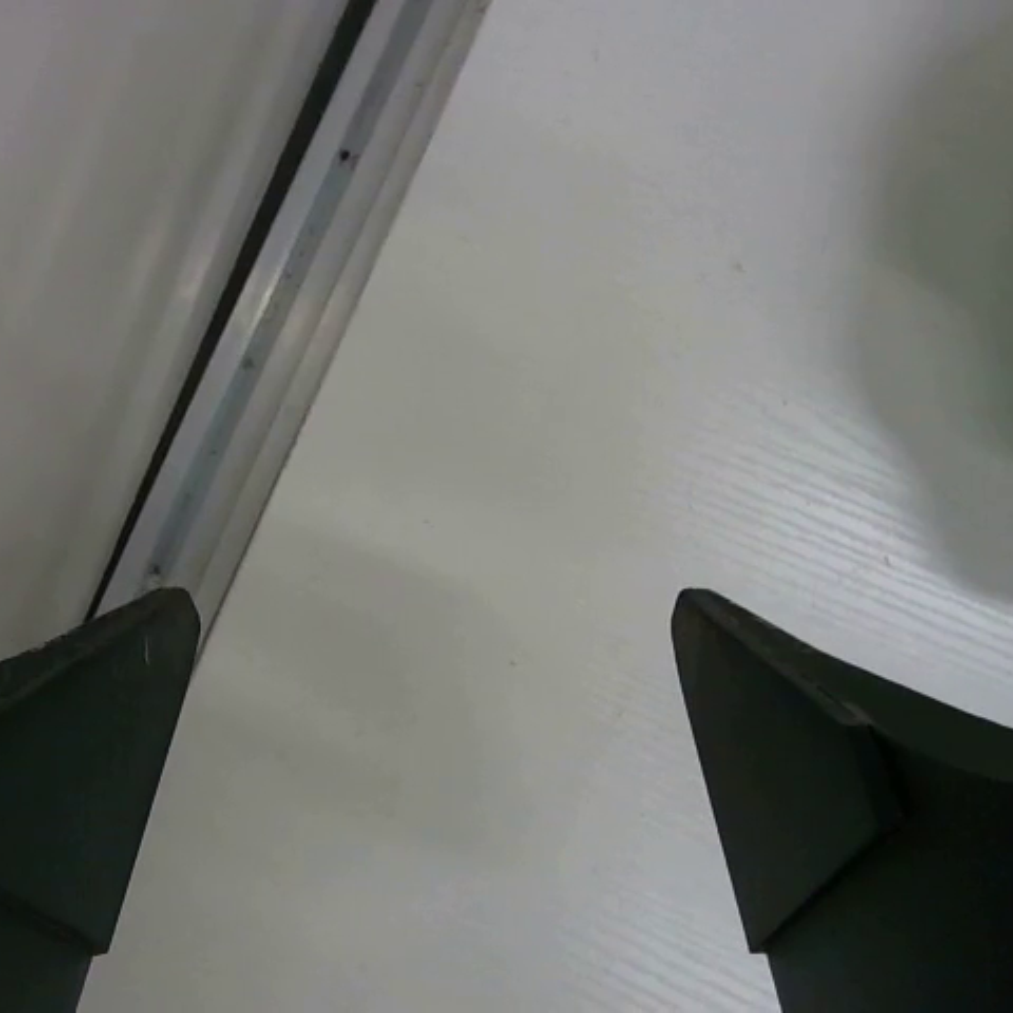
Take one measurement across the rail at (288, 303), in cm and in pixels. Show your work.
Real size ≈ 3.4 cm
Edge pixels: (248, 285), (344, 328)
Size in the image = √((344 − 248)² + (328 − 285)²) = 105 px
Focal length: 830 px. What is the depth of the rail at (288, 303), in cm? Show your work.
Distance from the camera = focal length × real size / size in the image = 830 × 3.4 / 105 = 26.9 cm
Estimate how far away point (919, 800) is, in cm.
7.1
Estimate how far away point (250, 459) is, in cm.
25.4
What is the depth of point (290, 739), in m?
0.25
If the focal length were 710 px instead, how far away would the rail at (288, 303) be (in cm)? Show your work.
Distance from the camera = focal length × real size / size in the image = 710 × 3.4 / 105 = 23.0 cm
